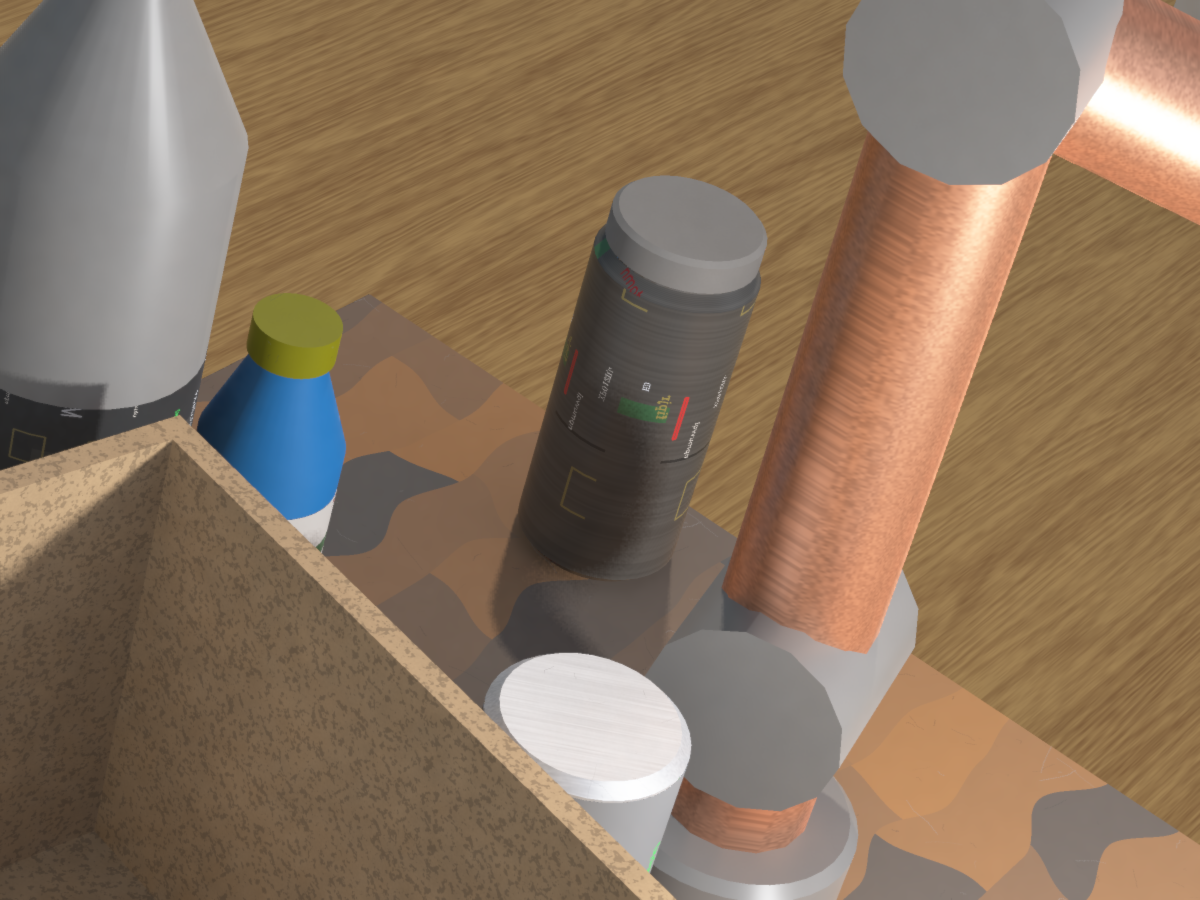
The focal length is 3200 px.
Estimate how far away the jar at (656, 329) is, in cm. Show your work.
True size ≈ 16.1 cm
Edges: (578, 575), (703, 182)
Apparent size = sqrt((703 - 578)^2 + (575 - 182)^2) = 412 px
Depth = focal length * true size / apparent size = 3200 * 16.1 / 412 = 125.0 cm
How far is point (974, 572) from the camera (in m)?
2.69
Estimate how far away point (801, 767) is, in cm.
104.0
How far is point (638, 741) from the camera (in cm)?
98.6
